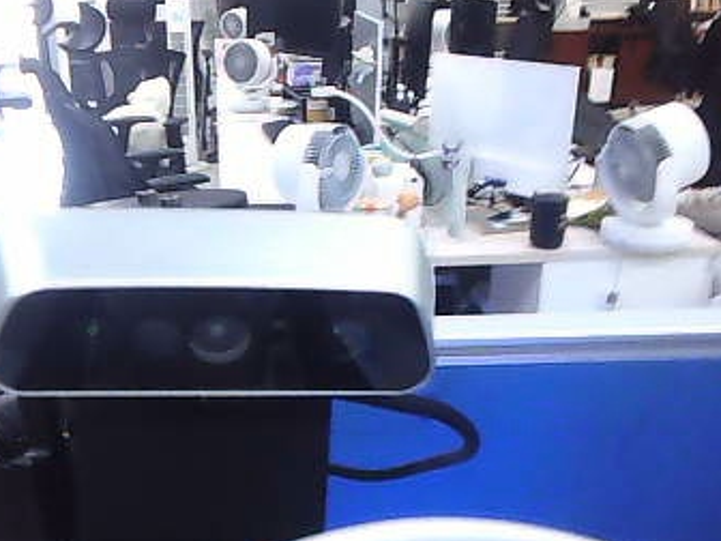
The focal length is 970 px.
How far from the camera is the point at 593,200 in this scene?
2.449 m

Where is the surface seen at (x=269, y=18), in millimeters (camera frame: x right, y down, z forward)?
(-357, -969, 3870)

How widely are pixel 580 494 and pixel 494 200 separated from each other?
6.281 feet

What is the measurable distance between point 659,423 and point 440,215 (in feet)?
5.894

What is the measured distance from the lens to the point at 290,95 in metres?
3.519

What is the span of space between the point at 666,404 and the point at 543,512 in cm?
10.6

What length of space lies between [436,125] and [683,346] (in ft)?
6.965

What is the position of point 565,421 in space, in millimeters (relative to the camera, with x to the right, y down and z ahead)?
(132, 98, 643)

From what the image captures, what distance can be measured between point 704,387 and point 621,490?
0.284ft

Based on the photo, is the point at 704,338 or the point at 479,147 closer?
the point at 704,338

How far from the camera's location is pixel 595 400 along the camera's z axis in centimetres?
64.0

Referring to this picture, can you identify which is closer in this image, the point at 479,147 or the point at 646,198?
the point at 646,198

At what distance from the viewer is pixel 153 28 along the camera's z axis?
12.754 feet

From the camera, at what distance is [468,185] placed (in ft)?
8.459

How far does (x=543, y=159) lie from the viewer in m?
2.449

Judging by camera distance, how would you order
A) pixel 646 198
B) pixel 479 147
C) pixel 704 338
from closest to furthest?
1. pixel 704 338
2. pixel 646 198
3. pixel 479 147

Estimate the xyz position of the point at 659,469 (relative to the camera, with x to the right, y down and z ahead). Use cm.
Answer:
(19.7, 13.2, 66.3)

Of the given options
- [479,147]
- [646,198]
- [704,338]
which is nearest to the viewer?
[704,338]

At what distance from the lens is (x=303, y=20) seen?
3831 mm

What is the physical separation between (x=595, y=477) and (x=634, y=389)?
0.218 feet

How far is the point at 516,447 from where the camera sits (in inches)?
25.42

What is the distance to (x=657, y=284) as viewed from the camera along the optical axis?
226.2cm
